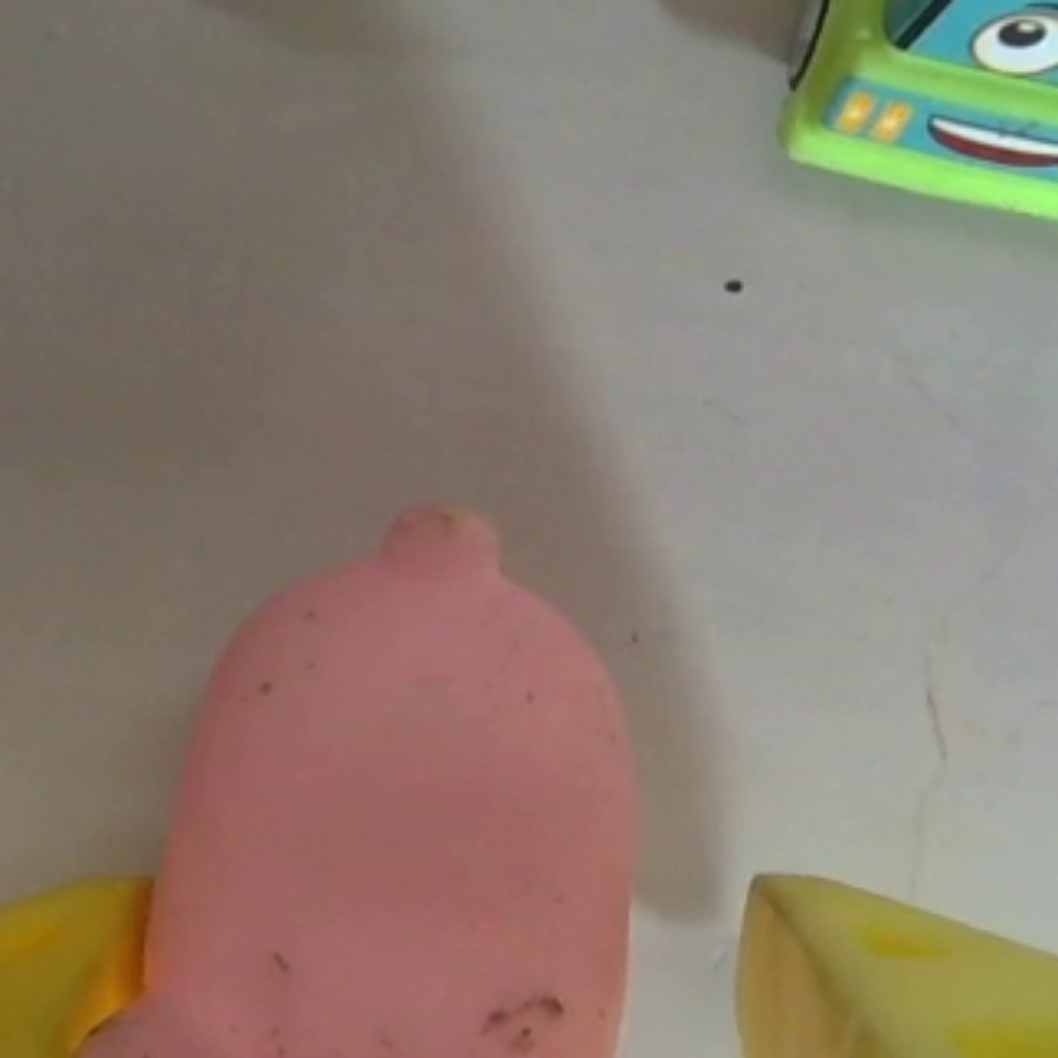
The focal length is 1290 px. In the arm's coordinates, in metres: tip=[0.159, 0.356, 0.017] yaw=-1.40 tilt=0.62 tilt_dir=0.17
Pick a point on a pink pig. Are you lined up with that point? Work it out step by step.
Pink pig: at (371, 1026)
Going straight down, the gripper lands at: (461, 945)
Gap right in the image ~ -0.005 m
Gap up in the image ~ -0.001 m
Image right, in the arm's axes = (cos(yaw), sin(yaw)) = (cos(-1.40), sin(-1.40)) = (0.170, -0.985)
Image up, in the arm's axes = (-sin(yaw), cos(yaw)) = (0.985, 0.170)
Move = gap right * image right + gap up * image up = -0.005 * (0.170, -0.985) + (-0.001) * (0.985, 0.170) = (-0.002, 0.005) m
New position = tip + move = (0.159, 0.356) + (-0.002, 0.005) = (0.157, 0.361) m
Length of the move = sqrt((-0.002)**2 + 0.005**2) = 0.005 m
Lined up (within 0.02 m)? 0.005 < 0.02, so yes
